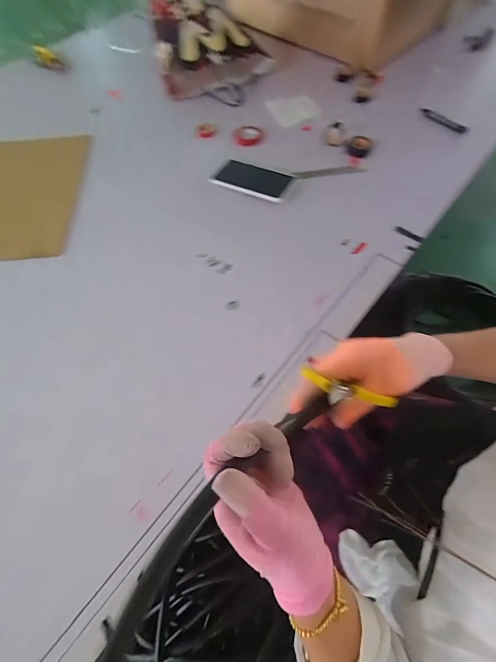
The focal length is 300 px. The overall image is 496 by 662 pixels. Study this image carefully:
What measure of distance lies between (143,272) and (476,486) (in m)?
0.531

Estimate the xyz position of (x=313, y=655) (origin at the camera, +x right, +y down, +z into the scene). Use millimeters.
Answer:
(51, 253, 237)

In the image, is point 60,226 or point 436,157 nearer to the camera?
point 60,226

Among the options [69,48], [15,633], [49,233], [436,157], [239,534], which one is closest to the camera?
[239,534]

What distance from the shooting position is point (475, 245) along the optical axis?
181.1 cm

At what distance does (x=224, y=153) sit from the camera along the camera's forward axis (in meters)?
0.738

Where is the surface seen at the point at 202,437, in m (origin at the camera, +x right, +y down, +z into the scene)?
(-0.084, 0.197, 0.562)

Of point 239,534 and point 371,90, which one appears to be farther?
point 371,90

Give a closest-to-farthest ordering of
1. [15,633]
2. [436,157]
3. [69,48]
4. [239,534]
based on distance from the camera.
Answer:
1. [239,534]
2. [15,633]
3. [69,48]
4. [436,157]

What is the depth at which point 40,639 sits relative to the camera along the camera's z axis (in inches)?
25.31

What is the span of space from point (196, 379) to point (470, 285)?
4.256 ft

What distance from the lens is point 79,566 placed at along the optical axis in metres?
0.773

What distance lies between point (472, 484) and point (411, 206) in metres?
1.668

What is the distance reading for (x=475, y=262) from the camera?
187.9 centimetres

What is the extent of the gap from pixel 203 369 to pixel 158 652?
1.679 feet

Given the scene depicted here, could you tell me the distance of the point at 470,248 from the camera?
182.0cm

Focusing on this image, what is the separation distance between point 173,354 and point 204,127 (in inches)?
21.00

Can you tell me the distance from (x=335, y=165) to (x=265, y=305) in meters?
0.436

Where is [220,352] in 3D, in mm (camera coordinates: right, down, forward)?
(-54, 42, 582)

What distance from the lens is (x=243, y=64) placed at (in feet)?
2.648

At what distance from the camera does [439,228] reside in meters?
1.707

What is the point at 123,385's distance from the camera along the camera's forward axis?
1.805ft
